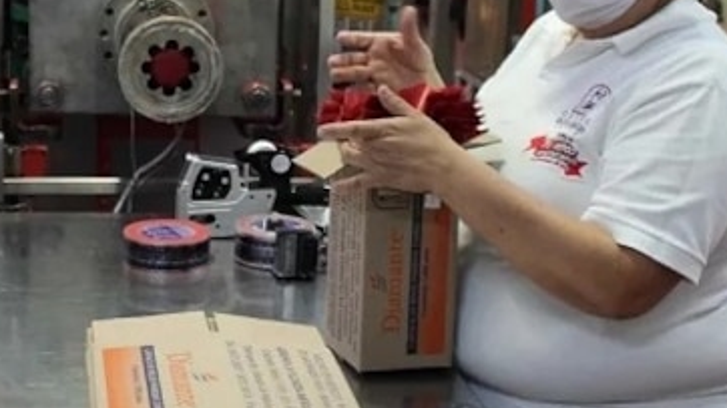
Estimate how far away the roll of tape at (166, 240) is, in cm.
237.9
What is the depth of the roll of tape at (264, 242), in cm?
238.1
